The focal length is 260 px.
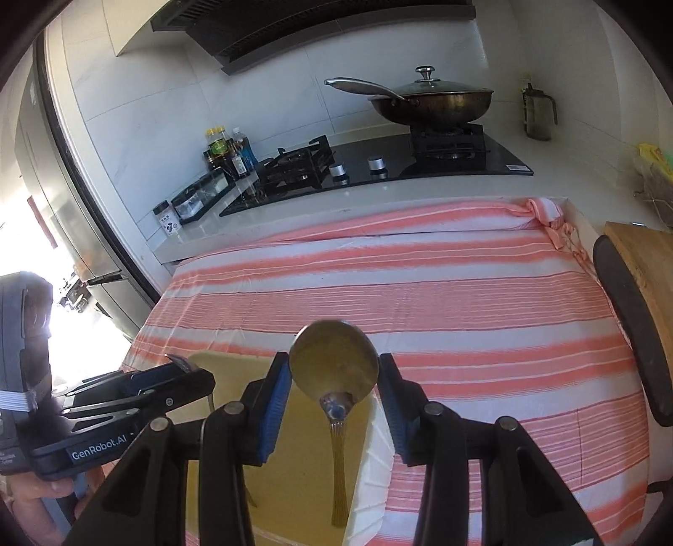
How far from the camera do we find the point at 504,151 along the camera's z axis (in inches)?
18.01

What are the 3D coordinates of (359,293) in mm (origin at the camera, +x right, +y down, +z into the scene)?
(36, 4, 353)

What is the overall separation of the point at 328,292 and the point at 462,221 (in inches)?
9.34

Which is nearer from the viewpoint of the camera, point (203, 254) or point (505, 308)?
point (505, 308)

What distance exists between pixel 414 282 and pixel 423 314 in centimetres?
5.8

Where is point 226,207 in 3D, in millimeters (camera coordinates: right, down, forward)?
(-313, -244, 690)

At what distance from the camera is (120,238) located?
55.7cm

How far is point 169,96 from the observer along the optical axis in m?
0.615

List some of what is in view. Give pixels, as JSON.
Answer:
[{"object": "wooden cutting board", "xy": [644, 261]}]

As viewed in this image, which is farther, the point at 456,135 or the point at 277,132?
the point at 277,132

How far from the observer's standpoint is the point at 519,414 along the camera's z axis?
174mm

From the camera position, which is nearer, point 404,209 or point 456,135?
point 404,209

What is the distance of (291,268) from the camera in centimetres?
43.9

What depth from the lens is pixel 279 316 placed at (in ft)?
1.202

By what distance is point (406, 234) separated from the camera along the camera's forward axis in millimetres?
403

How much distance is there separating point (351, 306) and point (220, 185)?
0.752 metres

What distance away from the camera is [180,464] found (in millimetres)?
59

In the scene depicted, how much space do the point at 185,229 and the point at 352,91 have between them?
61.7cm
